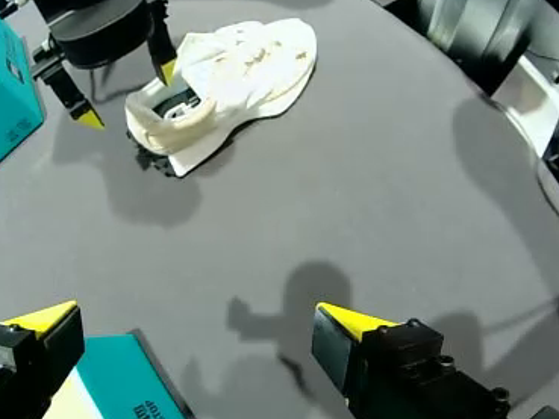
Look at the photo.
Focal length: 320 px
What is the true 3D distance from the spot at 393,241 to the shoe at 231,82 (mm)? Number only.
259
camera to the shoe at 231,82 distance pls
Answer in mm. Number only.
331
Please compute the straight-line distance between the spot at 452,171 and the spot at 270,188. Answer in mm. Number only.
248
Is the spot at 326,221 more than 500 mm from where the picture was taken?
No.
Let me know the depth of the spot at 452,171. Answer in mm. Number only.
386
So which is further, the spot at 240,130 or the spot at 202,274?
spot at 240,130
Please report the distance between the lens and the spot at 270,188. Answer in mm. Number only.
386
